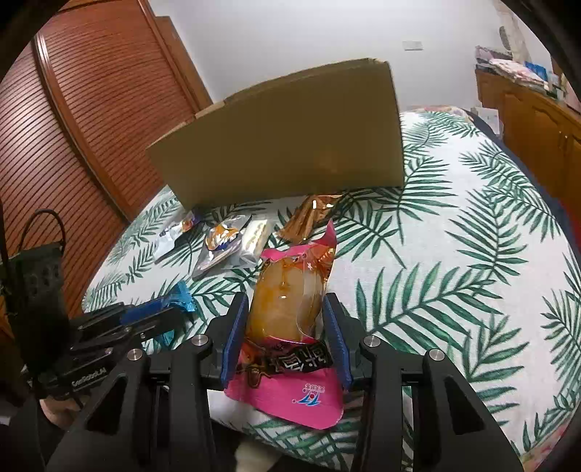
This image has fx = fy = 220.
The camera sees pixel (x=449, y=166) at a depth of 19.5 centimetres.
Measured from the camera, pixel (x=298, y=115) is 17.2 centimetres away.
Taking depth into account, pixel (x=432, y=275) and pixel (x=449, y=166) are 15.5 centimetres apart.
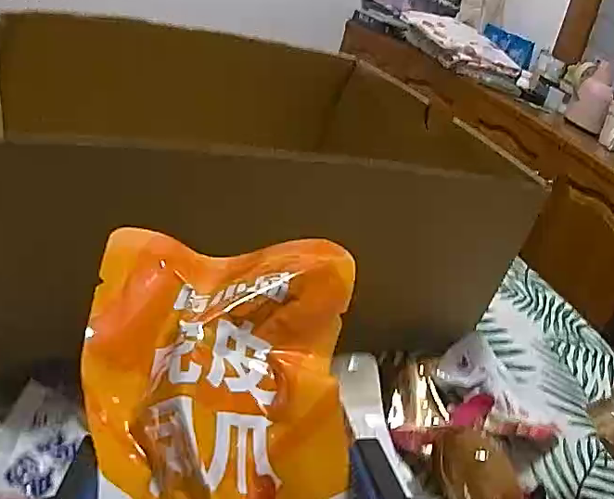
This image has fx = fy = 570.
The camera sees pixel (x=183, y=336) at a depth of 12.6 centimetres.
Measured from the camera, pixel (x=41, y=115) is 37.8 centimetres away.
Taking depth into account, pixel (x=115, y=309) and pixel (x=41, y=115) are 30.9 centimetres apart.
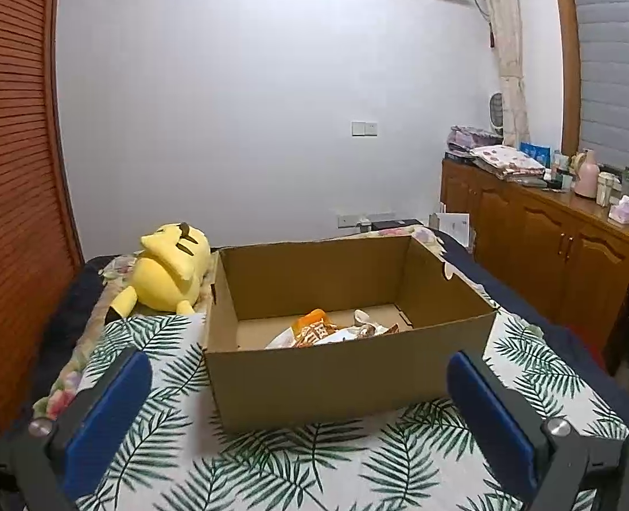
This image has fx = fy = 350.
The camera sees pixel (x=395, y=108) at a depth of 211.0 centimetres.
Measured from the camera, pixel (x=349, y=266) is 54.8 centimetres away.
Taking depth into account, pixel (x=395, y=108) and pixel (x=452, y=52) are 62.8 centimetres apart.
